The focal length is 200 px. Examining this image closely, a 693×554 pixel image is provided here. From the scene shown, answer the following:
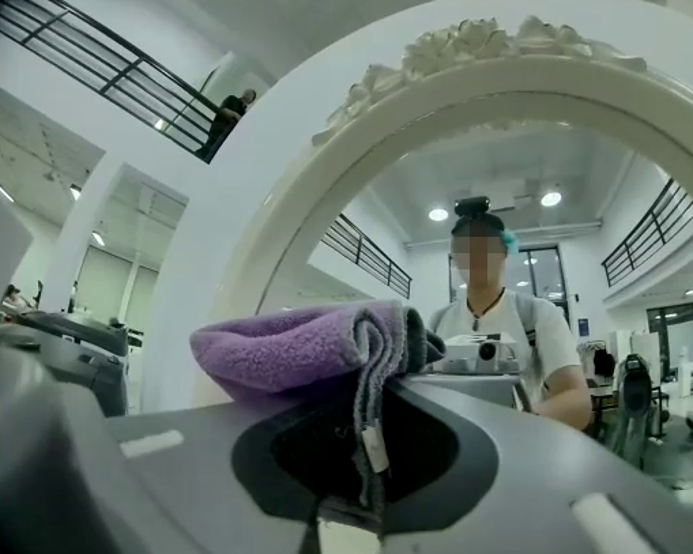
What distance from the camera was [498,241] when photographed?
471 millimetres

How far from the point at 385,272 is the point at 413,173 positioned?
2546mm

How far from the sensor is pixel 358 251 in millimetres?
4418

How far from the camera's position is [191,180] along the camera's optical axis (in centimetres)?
182.4

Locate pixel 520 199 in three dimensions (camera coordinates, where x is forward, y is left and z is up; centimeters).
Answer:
(389.3, -427.3, 197.8)

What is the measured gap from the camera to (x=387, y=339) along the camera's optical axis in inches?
3.67

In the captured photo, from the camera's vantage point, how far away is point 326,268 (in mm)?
3579

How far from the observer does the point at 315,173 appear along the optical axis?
0.19 metres

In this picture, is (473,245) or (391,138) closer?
(391,138)

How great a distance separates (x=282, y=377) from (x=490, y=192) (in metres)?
5.83

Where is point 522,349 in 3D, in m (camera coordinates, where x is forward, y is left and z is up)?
(0.401, -0.445, -0.188)

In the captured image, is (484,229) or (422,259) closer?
(484,229)

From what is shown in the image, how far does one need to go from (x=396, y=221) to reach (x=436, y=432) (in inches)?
238.37

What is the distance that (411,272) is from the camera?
20.613 ft

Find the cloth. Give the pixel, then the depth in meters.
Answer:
[307, 347], 0.082 meters

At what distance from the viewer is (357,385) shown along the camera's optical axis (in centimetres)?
9.0

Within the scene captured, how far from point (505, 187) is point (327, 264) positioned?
181.13 inches

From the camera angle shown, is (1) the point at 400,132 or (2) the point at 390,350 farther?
(1) the point at 400,132
